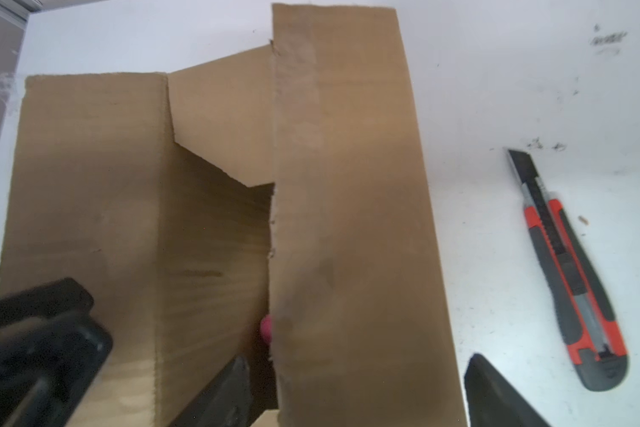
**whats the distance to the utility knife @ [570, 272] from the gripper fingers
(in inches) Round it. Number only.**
9

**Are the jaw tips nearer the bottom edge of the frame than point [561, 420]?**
no

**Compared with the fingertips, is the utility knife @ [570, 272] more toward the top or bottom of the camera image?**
top

